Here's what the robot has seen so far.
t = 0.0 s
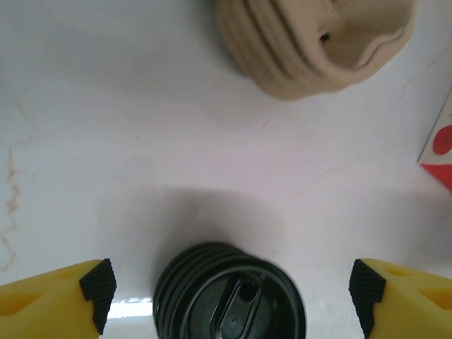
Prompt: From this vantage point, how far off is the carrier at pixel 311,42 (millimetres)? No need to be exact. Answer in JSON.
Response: {"estimate_mm": 151}

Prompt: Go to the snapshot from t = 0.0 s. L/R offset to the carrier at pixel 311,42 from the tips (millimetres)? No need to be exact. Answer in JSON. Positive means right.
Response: {"right_mm": 44}

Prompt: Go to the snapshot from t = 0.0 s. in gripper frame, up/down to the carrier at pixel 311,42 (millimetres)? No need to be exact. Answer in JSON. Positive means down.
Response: {"down_mm": -69}

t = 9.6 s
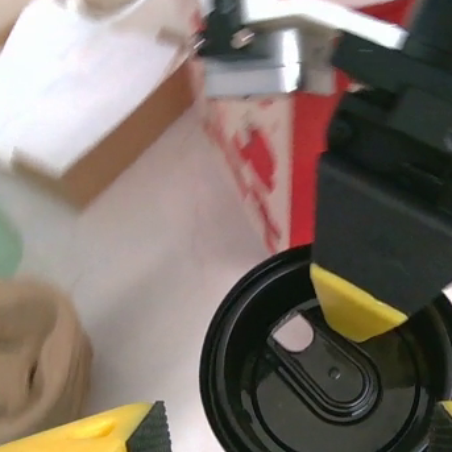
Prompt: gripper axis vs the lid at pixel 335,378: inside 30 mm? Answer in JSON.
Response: {"estimate": false}

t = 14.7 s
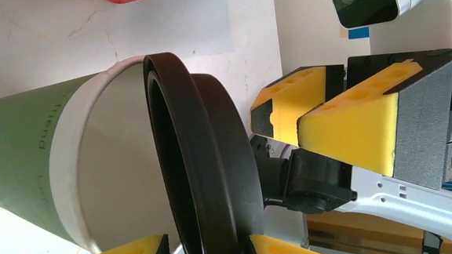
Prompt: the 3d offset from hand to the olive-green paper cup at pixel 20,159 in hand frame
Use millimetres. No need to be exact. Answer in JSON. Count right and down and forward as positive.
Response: {"right_mm": -65, "down_mm": -18, "forward_mm": 23}

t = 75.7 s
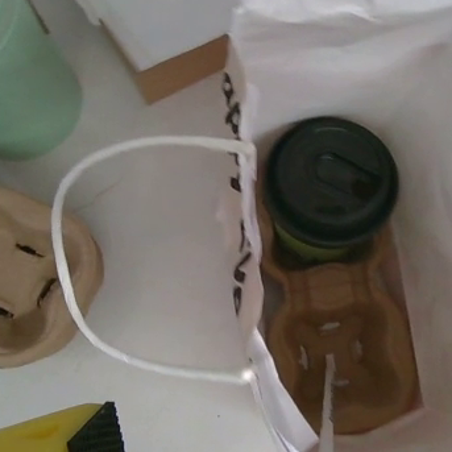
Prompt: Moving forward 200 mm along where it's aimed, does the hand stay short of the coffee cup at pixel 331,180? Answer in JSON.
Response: {"estimate": true}

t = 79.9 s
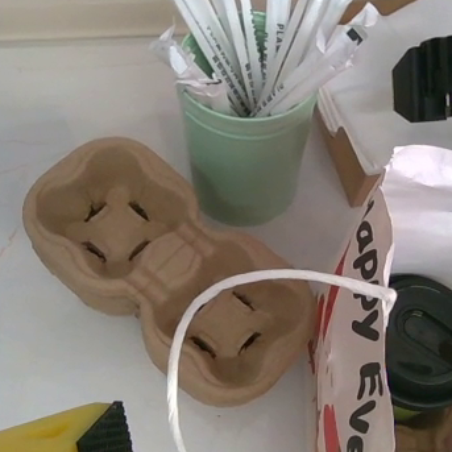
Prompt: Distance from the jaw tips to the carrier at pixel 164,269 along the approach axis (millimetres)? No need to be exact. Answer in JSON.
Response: {"estimate_mm": 236}

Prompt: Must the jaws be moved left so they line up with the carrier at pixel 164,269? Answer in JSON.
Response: {"estimate": true}

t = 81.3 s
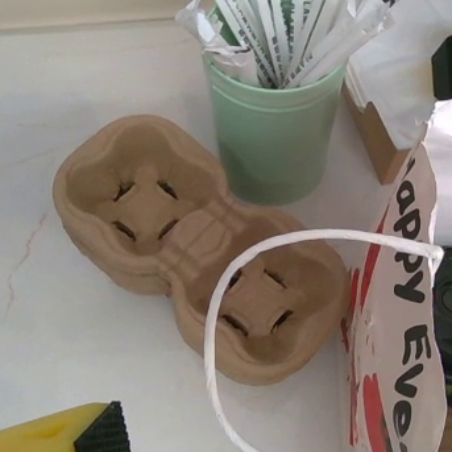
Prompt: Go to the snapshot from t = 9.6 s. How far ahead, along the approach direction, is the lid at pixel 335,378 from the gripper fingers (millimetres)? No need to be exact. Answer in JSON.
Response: {"estimate_mm": 76}

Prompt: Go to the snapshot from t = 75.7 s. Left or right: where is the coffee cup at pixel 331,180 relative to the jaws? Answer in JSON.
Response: {"estimate": "right"}

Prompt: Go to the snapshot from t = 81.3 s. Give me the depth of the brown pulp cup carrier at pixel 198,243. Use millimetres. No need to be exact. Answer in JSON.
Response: {"estimate_mm": 347}

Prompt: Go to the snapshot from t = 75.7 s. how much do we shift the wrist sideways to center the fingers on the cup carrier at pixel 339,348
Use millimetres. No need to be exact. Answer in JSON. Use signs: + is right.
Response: {"right_mm": 37}

